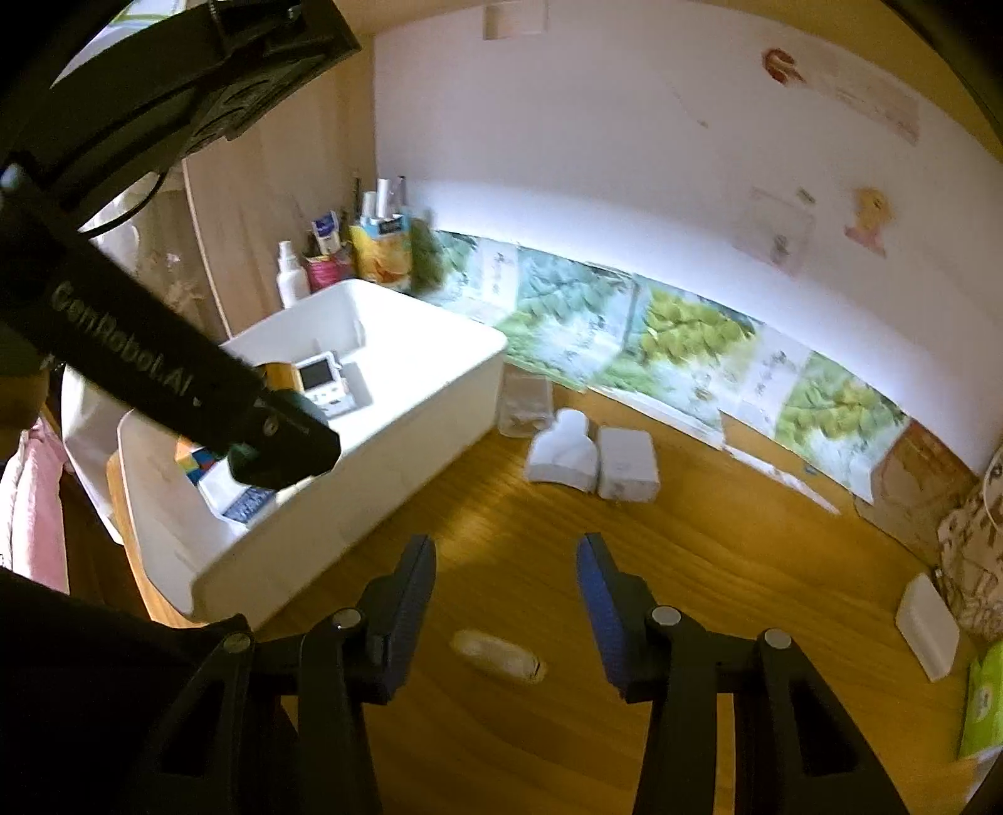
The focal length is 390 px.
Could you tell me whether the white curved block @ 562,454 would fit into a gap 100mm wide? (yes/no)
Yes
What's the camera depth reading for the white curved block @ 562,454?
About 301mm from the camera.
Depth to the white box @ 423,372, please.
It's roughly 393mm from the lens.
